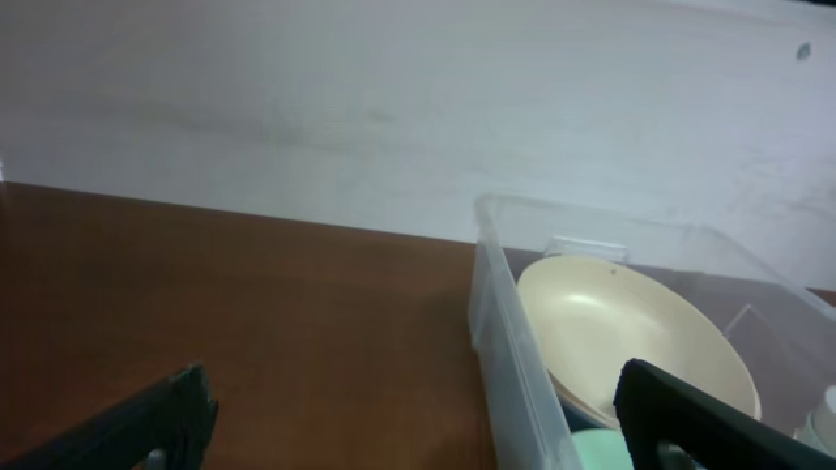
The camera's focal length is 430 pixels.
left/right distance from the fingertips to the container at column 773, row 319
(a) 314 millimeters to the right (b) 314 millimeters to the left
(a) 314 millimeters to the right
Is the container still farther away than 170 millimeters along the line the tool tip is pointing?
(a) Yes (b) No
(a) Yes
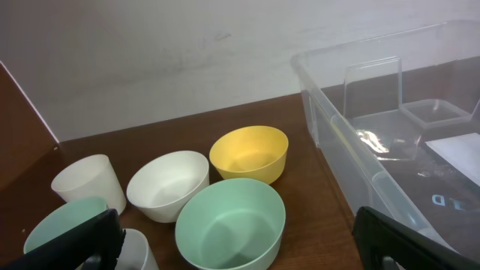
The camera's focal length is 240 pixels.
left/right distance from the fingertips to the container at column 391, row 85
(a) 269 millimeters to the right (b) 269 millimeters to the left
(a) 269 millimeters to the right
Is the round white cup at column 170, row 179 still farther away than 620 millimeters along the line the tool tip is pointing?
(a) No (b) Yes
(a) No
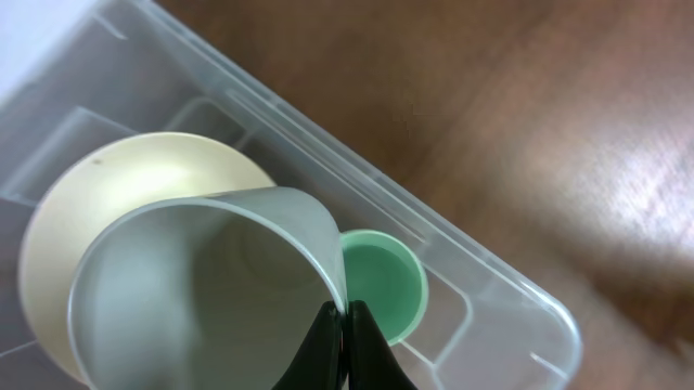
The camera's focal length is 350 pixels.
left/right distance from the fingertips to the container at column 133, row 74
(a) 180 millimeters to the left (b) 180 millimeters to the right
(a) 180 millimeters to the left
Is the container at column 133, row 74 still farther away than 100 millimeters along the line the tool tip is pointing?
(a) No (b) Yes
(b) Yes
